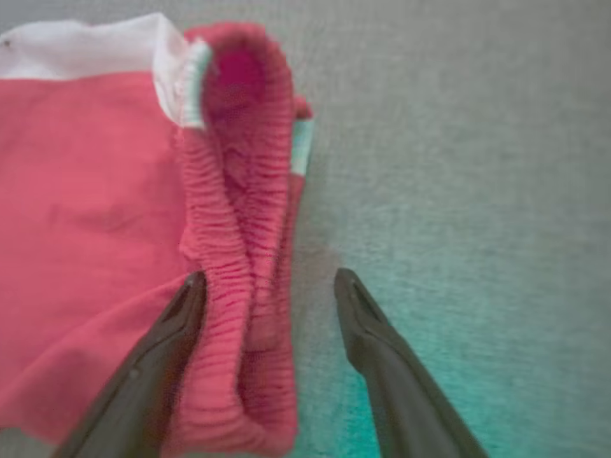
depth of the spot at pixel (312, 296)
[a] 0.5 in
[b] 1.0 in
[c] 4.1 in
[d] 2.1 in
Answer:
[c] 4.1 in
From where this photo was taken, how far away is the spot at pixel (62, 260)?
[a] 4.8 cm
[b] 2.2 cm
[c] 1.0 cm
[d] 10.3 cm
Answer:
[d] 10.3 cm
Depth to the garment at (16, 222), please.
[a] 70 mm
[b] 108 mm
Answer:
[b] 108 mm
